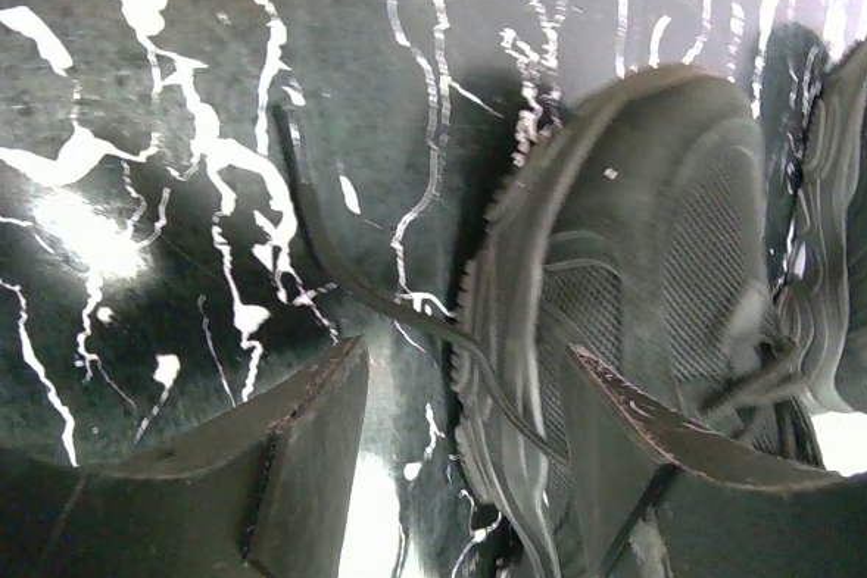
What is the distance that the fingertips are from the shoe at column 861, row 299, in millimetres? 347
